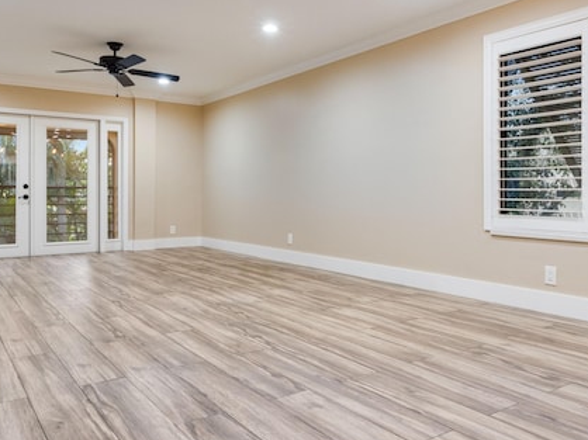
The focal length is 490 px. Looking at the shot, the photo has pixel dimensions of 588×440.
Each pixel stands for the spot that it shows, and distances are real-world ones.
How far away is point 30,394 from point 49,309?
5.68ft

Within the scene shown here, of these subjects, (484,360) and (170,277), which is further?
(170,277)

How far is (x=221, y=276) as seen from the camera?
17.7 ft

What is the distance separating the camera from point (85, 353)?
2821 mm

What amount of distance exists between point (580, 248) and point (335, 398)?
2372mm

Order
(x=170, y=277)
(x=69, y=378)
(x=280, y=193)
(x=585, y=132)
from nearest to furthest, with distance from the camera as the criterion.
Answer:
(x=69, y=378), (x=585, y=132), (x=170, y=277), (x=280, y=193)

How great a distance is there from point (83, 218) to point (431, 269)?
17.3 feet

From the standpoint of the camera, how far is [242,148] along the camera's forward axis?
287 inches

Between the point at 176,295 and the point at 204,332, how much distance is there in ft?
3.96

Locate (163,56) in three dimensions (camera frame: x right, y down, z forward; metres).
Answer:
(-1.56, -1.97, 5.77)

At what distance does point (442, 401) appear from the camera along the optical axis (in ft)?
7.20

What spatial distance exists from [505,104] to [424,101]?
0.82m

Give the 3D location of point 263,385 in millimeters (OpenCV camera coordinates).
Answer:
(-141, 774, 2368)

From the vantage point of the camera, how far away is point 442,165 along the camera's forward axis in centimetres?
446

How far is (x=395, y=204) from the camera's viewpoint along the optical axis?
4.92 m

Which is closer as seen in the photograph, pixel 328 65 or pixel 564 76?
pixel 564 76

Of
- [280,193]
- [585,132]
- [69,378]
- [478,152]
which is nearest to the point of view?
[69,378]

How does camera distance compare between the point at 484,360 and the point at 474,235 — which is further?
the point at 474,235

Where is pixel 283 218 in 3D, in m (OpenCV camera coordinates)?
(-0.14, -0.03, 6.53)

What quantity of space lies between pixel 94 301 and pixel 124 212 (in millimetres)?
3755

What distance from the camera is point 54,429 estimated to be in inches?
75.9

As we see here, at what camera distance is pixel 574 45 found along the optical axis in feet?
11.5

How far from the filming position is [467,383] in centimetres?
240
